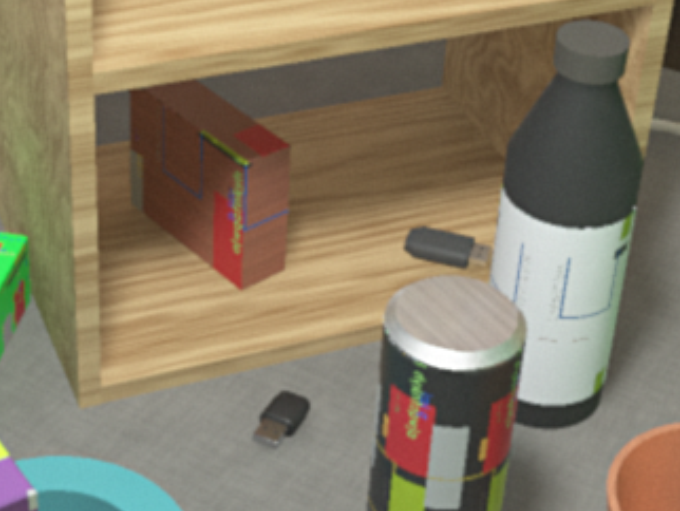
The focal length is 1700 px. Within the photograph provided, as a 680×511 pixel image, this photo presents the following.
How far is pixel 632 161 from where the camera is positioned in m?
0.711

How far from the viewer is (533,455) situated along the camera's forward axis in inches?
30.21

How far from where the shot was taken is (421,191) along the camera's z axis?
911 millimetres

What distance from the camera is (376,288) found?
841 millimetres

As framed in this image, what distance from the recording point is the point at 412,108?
3.208ft

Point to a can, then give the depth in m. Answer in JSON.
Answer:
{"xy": [442, 440], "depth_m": 0.631}

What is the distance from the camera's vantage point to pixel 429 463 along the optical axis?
639 mm

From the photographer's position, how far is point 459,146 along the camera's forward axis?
948 millimetres

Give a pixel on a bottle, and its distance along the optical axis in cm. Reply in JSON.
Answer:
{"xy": [569, 224], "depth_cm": 71.3}

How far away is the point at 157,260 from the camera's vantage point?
849 millimetres
